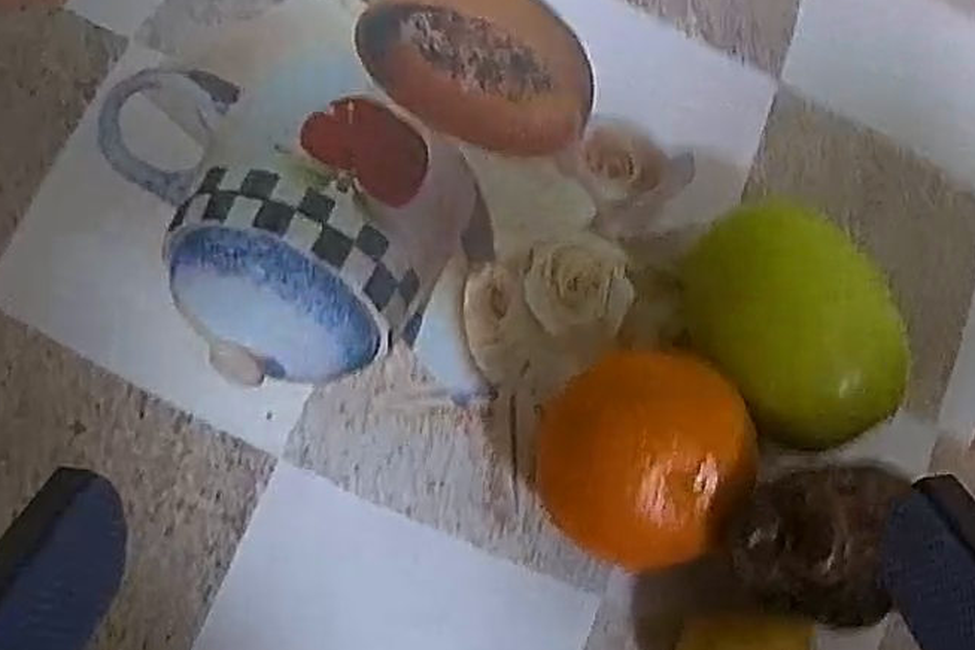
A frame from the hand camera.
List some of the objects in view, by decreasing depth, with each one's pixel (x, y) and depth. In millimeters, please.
green apple: [810, 331], 154 mm
orange fruit: [643, 458], 142 mm

